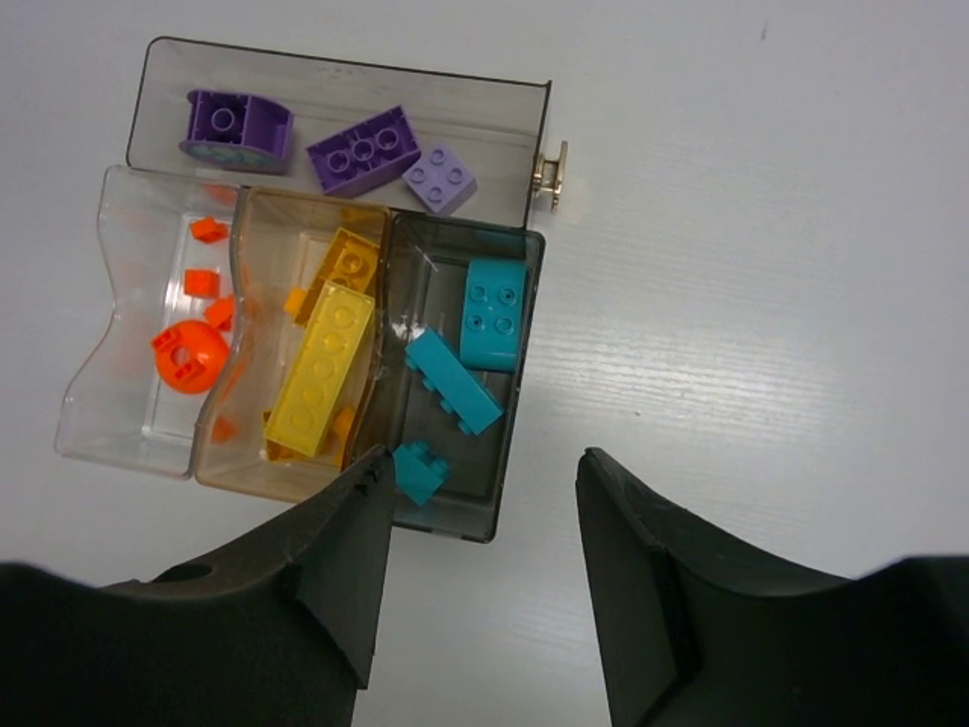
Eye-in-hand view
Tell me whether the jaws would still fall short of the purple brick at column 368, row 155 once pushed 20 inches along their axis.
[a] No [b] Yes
a
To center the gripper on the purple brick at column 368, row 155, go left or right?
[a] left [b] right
a
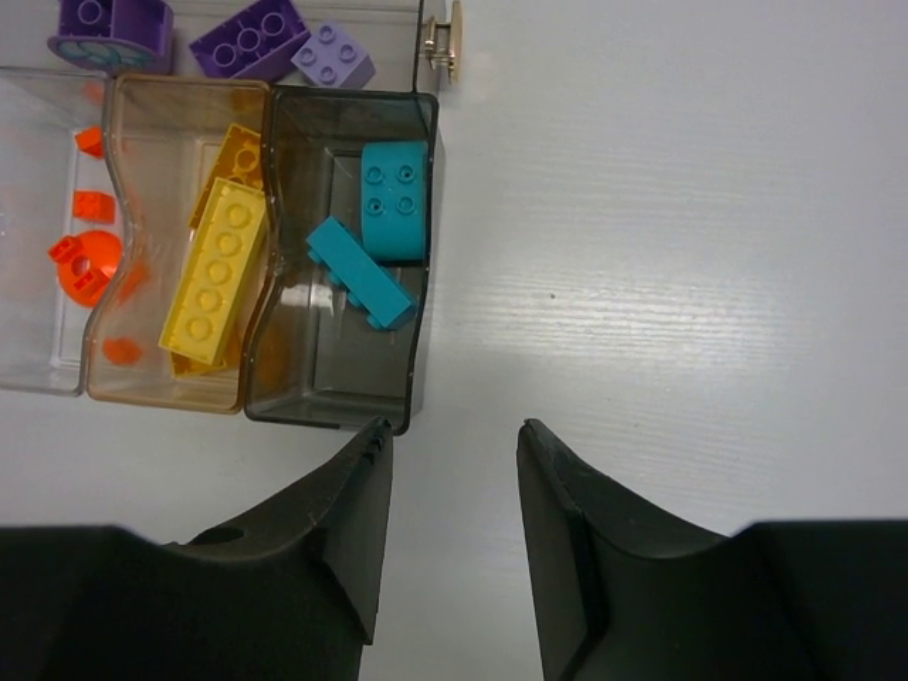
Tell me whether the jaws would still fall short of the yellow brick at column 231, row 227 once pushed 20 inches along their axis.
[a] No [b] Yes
a
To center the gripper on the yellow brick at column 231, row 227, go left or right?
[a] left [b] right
a
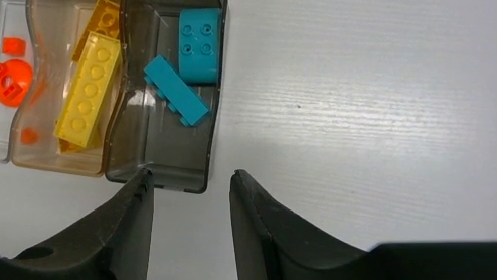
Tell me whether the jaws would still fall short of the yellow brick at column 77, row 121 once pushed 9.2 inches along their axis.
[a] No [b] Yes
a
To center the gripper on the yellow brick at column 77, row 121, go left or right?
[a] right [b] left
b
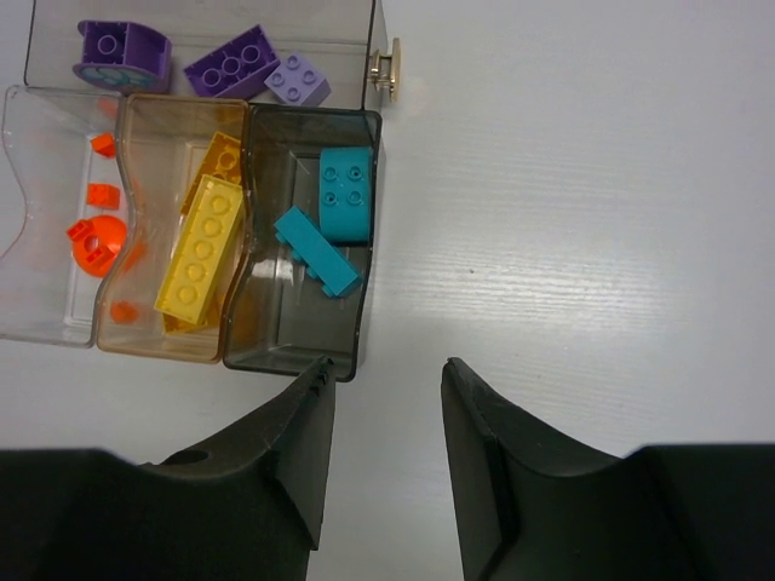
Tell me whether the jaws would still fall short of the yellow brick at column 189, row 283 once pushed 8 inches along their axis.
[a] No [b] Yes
a
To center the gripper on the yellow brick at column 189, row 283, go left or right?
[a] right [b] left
b
